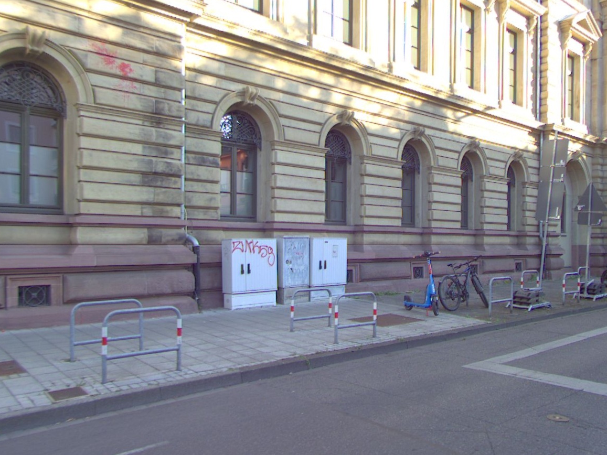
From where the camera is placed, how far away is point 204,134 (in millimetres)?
10783

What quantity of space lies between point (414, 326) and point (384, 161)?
6.50 m

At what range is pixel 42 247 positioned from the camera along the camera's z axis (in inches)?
341

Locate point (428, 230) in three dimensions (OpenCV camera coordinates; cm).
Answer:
(382, 10, 1586)

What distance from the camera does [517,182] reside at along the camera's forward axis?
65.3 ft

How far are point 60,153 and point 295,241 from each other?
16.2 feet

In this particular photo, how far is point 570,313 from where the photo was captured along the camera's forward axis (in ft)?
37.4

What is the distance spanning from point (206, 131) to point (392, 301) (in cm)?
546

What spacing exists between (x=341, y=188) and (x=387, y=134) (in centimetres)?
196

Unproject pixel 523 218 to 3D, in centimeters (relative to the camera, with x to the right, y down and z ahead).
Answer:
(837, -33, 1982)

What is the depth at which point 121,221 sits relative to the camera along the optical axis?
9162mm

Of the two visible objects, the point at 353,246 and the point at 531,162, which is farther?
the point at 531,162

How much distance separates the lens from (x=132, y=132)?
9362 mm

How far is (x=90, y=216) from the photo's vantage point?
8.80m

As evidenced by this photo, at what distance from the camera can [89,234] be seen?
8.83 m

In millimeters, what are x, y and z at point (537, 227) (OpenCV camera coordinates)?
(9048, -11, 20151)

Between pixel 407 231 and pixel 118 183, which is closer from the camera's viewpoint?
pixel 118 183

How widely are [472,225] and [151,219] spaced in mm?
12100

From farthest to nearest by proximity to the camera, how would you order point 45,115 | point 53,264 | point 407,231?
point 407,231 > point 45,115 > point 53,264

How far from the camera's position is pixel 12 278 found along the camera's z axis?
8033 mm

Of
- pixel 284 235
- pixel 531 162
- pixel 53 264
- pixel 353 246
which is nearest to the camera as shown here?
pixel 53 264

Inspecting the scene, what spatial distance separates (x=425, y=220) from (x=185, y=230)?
8385mm

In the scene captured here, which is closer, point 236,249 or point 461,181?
point 236,249
